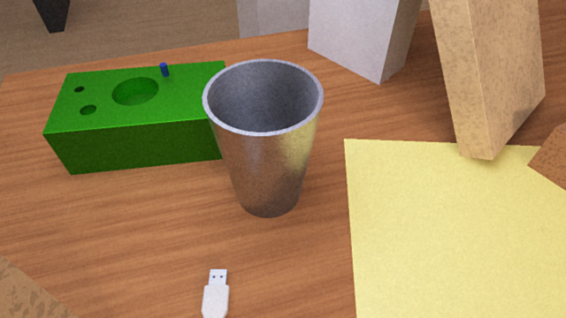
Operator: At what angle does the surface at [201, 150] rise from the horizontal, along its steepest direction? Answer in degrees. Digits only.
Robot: 90
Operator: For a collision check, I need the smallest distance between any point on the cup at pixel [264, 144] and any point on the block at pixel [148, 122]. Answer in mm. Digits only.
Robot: 17
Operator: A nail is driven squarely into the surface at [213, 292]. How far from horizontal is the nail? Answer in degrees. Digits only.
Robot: 90
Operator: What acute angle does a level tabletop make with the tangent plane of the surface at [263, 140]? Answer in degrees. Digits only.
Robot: 84
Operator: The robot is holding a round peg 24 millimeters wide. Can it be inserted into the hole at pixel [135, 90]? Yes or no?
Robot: yes
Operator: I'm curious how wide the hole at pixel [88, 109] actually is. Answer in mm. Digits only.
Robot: 14
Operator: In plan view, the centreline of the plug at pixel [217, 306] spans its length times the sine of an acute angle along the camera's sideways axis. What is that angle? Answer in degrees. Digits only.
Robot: 0
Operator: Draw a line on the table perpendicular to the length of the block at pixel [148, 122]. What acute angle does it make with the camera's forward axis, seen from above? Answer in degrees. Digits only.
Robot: 8
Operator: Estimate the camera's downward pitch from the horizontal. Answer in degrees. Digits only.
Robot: 49
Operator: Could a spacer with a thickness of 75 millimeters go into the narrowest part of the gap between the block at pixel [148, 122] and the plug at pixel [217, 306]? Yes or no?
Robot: yes
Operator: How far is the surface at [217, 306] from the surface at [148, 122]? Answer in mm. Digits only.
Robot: 152
